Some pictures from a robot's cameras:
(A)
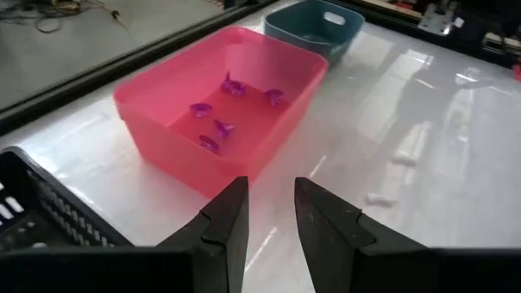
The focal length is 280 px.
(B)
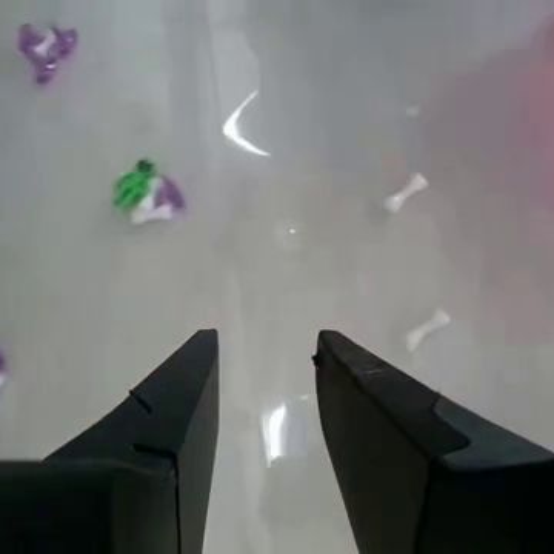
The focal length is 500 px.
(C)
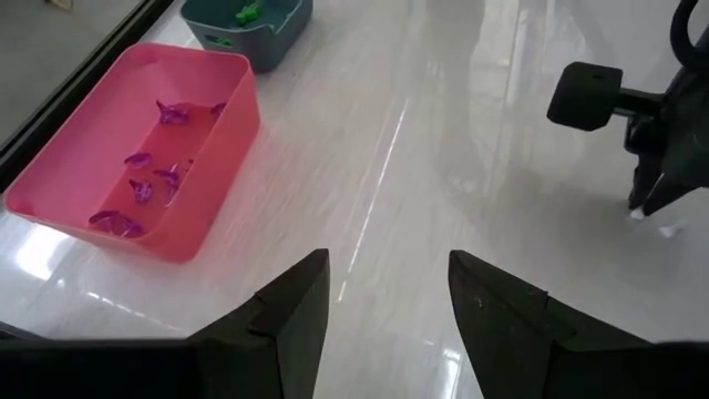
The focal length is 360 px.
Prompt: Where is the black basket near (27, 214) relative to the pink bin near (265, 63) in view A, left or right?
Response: left

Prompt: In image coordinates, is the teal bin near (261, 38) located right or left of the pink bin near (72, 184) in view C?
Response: right

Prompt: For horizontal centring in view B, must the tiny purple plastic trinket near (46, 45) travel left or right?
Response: right

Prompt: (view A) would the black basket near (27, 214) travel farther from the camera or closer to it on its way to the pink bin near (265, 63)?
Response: farther

